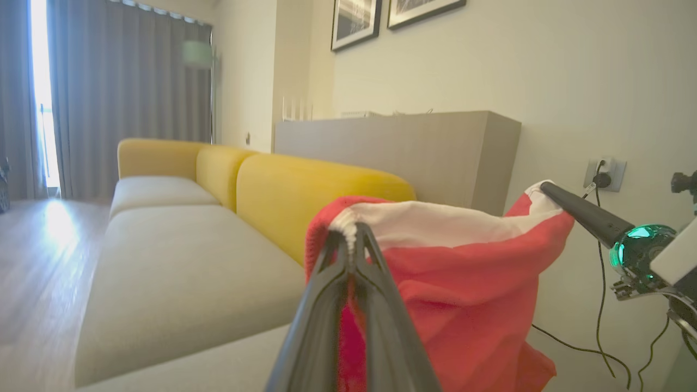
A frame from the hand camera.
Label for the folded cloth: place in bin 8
[request] Given point (63, 182) and the garment at (463, 294), return the one closer to the camera. Reply in plain English.
[reply] I'd say the garment at (463, 294).
[request] How far does the camera sit from point (518, 31)? Reply in plain English.
[reply] I'd estimate 35.3 inches.
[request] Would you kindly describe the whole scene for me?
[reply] The photo shows a room with a long sofa that has a yellow back and light grey seats, with grey curtains and a wooden floor beyond it. In the foreground, a gripper holds a red and white piece of fabric, and another robotic arm with a glowing green light reaches in from the right. Framed pictures hang on the pale wall above a grey cabinet-like surface.
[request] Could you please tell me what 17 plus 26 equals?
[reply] It equals 43.
[request] Tell me how far into the scene point (560, 280) sits, measured from the camera. Reply in plain English.
[reply] Roughly 32.1 inches from the viewpoint.
[request] How far back from the lens is point (206, 39)? Reply in plain English.
[reply] The camera is 124.4 inches from point (206, 39).
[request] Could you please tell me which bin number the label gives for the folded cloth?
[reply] Bin 8
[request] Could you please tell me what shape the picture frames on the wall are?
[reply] The picture frames appear to be rectangular.
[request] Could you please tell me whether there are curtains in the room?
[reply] Yes, there are curtains at the far end of the room.
